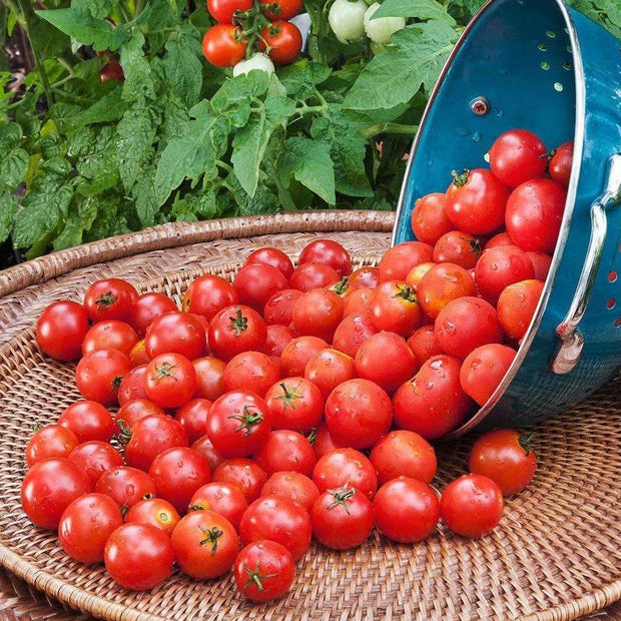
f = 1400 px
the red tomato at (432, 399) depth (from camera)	610 millimetres
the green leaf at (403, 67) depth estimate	760 millimetres
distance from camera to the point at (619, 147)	578 millimetres
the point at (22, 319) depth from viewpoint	763 millimetres
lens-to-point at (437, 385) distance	610 millimetres
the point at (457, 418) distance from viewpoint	621 millimetres
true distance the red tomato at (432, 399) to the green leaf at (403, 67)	227 millimetres
